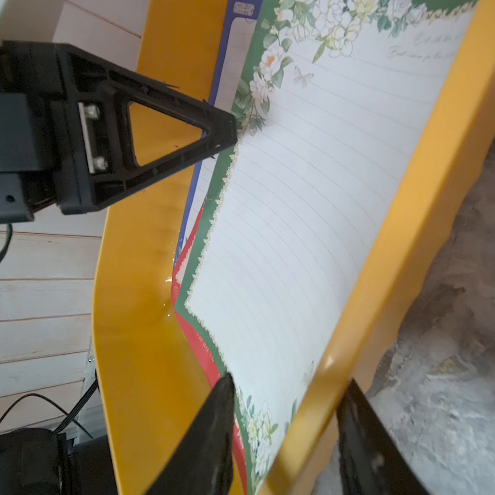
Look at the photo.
distance from fingertips to the stationery paper at (x=358, y=35) (cm): 15.1
